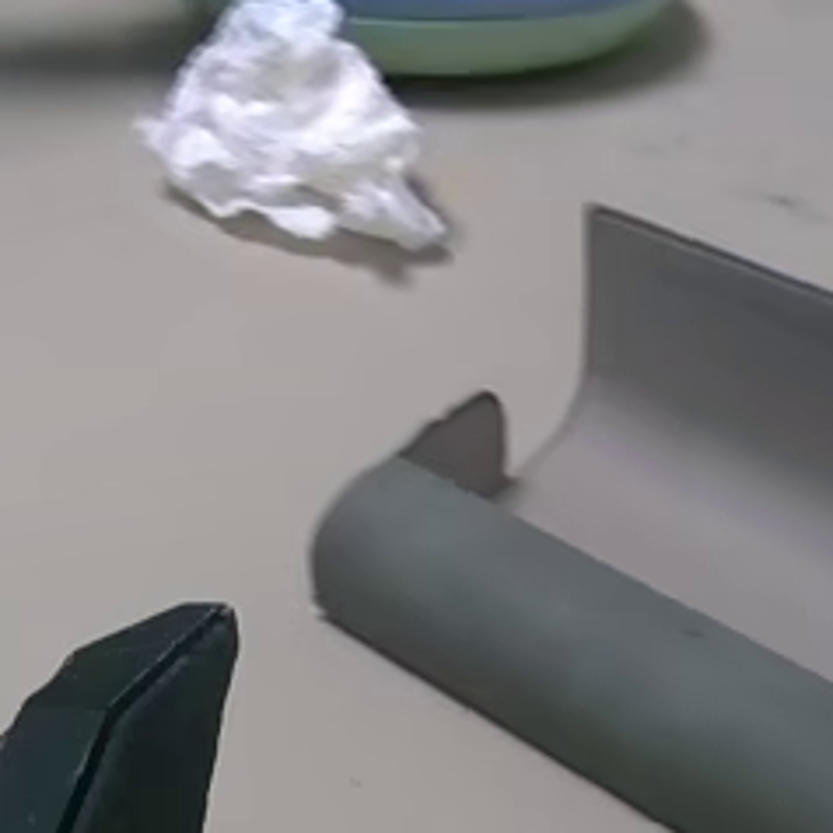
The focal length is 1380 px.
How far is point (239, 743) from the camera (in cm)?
22.7
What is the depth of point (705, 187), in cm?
40.3
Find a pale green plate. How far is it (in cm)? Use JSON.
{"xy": [474, 43], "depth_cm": 41.7}
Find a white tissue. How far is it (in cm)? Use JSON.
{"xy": [285, 131], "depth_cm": 35.6}
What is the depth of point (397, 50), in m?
0.420
